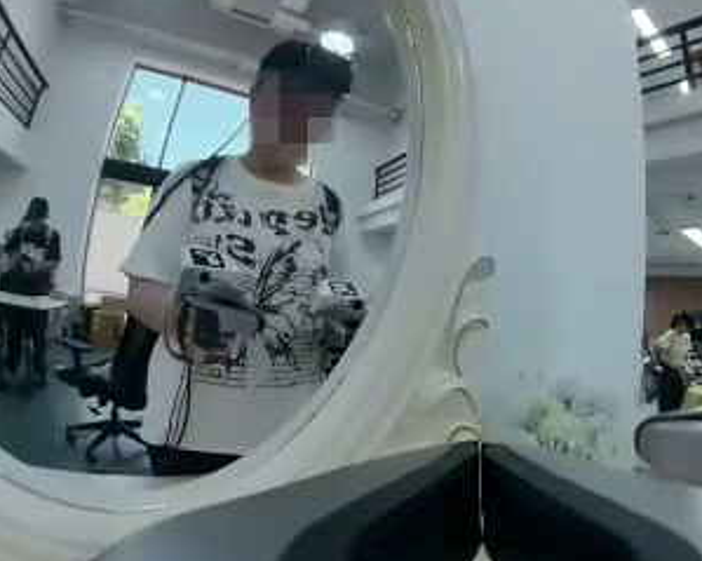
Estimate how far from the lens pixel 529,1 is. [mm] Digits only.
409
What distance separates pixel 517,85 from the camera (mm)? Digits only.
392
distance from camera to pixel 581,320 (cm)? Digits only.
47.5
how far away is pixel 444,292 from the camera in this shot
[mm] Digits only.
304
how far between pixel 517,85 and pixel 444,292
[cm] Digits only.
31.0
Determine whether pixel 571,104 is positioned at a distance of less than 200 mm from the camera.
No.
